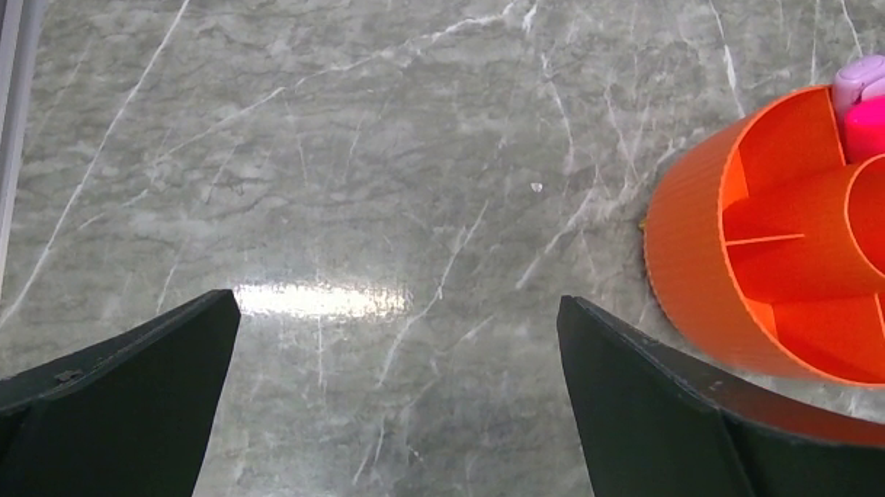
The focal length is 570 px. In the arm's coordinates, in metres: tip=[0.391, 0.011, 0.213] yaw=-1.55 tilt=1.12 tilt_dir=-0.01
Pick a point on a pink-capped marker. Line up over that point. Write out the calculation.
Pink-capped marker: pixel (863, 127)
Where the gripper would land: (386, 344)
Error right in the image ≈ 0.217 m
Error up in the image ≈ 0.098 m
Image right, in the arm's axes = (cos(yaw), sin(yaw)) = (cos(-1.55), sin(-1.55)) = (0.021, -1.000)
Image up, in the arm's axes = (-sin(yaw), cos(yaw)) = (1.000, 0.021)
Move = error right × image right + error up × image up = 0.217 × (0.021, -1.000) + 0.098 × (1.000, 0.021) = (0.103, -0.215) m
Goal = tip + move = (0.391, 0.011) + (0.103, -0.215) = (0.494, -0.204) m
Length of the move = √(0.103² + (-0.215)²) = 0.238 m
Lined up before moving (within 0.02 m)? 0.238 ≥ 0.02, so no
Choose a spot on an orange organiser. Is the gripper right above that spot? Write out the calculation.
Orange organiser: pixel (766, 228)
Where the gripper would land: (386, 344)
Error right in the image ≈ 0.193 m
Error up in the image ≈ 0.058 m
Image right, in the arm's axes = (cos(yaw), sin(yaw)) = (cos(-1.55), sin(-1.55)) = (0.021, -1.000)
Image up, in the arm's axes = (-sin(yaw), cos(yaw)) = (1.000, 0.021)
Move = error right × image right + error up × image up = 0.193 × (0.021, -1.000) + 0.058 × (1.000, 0.021) = (0.062, -0.192) m
Goal = tip + move = (0.391, 0.011) + (0.062, -0.192) = (0.453, -0.181) m
Length of the move = √(0.062² + (-0.192)²) = 0.202 m
Lined up (within 0.02 m)? 0.202 ≥ 0.02, so no
